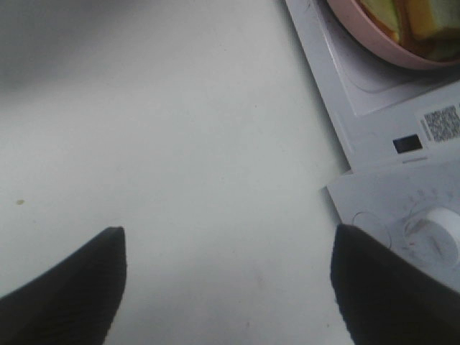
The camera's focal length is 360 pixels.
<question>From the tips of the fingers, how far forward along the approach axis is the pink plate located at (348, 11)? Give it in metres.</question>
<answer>The forward distance from the fingertips along the gripper's pointing direction to the pink plate located at (348, 11) is 0.207 metres.</answer>
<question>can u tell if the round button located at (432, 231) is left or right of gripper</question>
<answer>Horizontally, the round button located at (432, 231) is offset from the gripper to the right.</answer>
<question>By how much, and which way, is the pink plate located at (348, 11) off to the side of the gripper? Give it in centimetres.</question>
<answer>Compared with the fingertips, the pink plate located at (348, 11) sits off to the side by 9.9 centimetres right.</answer>
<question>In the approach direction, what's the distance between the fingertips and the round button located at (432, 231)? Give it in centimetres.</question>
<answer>Counting only the direction the gripper points, the round button located at (432, 231) is ahead of the jaw tips by 9.0 centimetres.</answer>
